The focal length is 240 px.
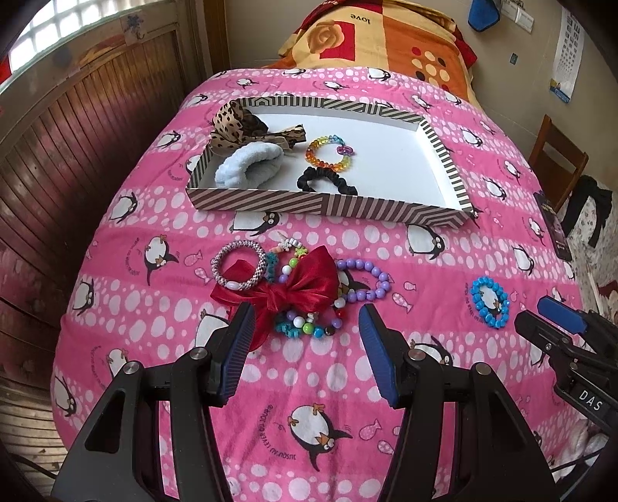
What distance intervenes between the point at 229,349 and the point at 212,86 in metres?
0.543

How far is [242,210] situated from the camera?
0.253 meters

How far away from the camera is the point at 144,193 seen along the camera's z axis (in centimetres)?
26.1

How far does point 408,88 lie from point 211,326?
57.1 cm

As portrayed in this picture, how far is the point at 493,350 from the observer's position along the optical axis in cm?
18.3

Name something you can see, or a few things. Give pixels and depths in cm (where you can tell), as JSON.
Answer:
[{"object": "black scrunchie", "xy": [326, 182], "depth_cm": 28.0}, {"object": "red bow", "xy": [305, 288], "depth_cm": 19.3}, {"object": "pink quilt", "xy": [386, 247], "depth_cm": 24.1}, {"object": "leopard bow", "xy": [236, 126], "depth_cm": 25.3}, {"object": "white scrunchie", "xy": [247, 166], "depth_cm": 23.5}, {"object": "purple bracelet", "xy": [367, 280]}]

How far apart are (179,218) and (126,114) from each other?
0.369m

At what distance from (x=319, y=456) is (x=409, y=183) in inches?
12.88

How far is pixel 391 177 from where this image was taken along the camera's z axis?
0.294 metres

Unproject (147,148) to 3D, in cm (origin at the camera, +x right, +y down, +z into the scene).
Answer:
(-39.6, -26.2, 45.6)

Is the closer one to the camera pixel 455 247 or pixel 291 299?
pixel 291 299

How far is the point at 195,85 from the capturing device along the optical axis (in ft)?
1.812

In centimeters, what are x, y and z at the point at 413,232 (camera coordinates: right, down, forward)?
(12.3, -2.4, 25.3)

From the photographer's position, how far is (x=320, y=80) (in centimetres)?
41.5

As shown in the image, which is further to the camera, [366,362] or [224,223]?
[224,223]

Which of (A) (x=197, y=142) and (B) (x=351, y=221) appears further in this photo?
(A) (x=197, y=142)

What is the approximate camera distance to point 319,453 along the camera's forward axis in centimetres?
14.2

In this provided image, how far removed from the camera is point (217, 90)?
38.6 cm
